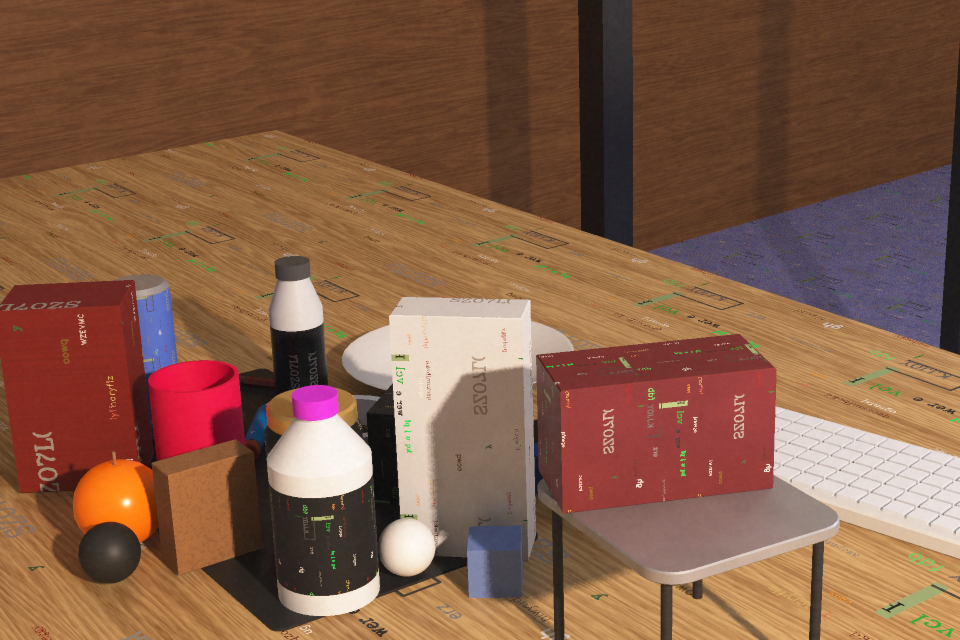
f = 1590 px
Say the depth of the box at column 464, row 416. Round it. 1.09 meters
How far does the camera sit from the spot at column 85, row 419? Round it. 1.23 meters
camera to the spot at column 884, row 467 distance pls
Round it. 1.21 meters
